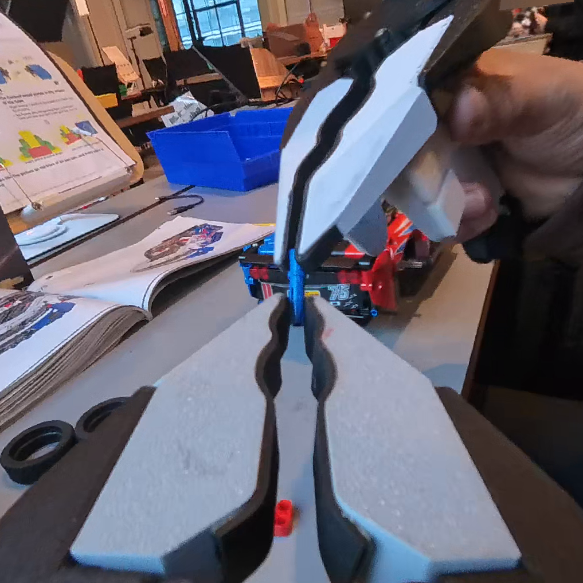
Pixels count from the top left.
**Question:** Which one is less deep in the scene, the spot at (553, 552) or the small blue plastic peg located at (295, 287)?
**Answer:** The nearer one is the spot at (553, 552).

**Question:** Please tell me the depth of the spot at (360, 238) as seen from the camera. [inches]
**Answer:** About 7.6 inches.

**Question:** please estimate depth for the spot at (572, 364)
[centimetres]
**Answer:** About 97.2 centimetres from the camera.

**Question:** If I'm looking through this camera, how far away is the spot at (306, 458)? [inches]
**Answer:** The depth is 9.8 inches.

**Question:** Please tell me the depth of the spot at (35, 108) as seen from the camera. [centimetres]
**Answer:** Looks like 71.3 centimetres.

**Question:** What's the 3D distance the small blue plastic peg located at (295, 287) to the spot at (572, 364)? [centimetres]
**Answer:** That's roughly 104.2 centimetres.

